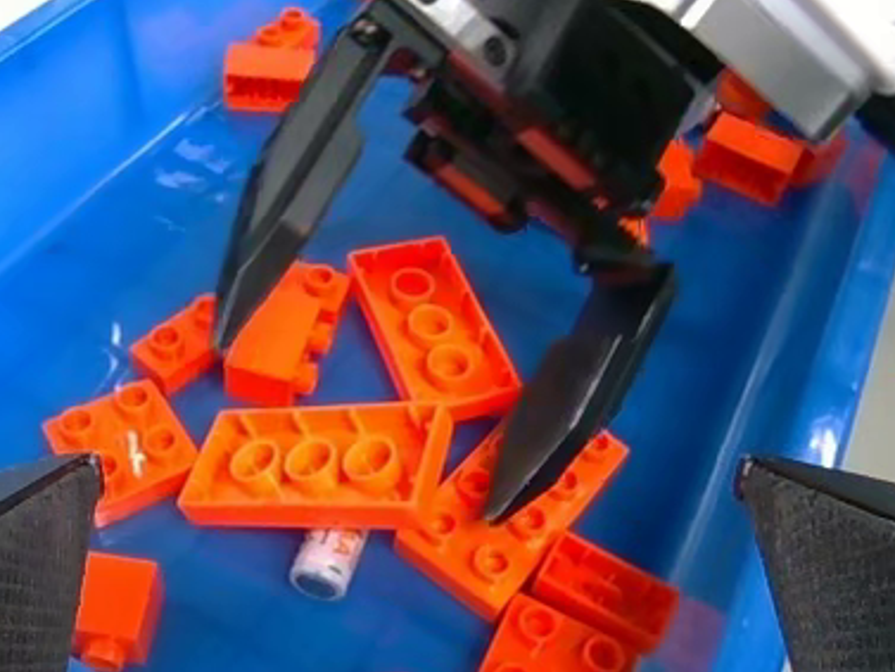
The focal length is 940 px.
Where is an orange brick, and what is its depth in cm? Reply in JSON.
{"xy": [138, 440], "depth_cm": 22.4}
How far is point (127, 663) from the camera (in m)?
0.198
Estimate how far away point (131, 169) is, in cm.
29.9
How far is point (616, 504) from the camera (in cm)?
23.1
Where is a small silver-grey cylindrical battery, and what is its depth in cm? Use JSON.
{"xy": [324, 566], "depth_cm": 20.5}
